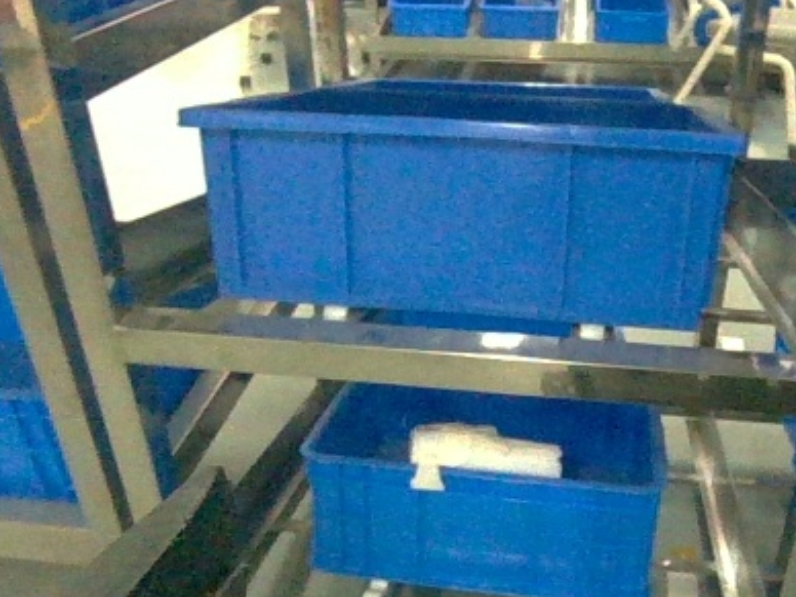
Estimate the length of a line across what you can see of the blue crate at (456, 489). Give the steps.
True span ≈ 40.0 cm
Edges: (310, 475), (657, 510)
Apparent span = √((657 - 310)² + (510 - 475)²) = 349 px
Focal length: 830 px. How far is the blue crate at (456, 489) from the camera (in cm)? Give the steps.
Distance = focal length × true span / apparent span = 830 × 40.0 / 349 = 95.1 cm
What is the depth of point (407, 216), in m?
0.711
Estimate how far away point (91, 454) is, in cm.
83.7
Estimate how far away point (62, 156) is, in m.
0.648
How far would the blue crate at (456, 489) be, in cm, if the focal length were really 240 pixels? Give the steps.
Distance = focal length × true span / apparent span = 240 × 40.0 / 349 = 27.5 cm
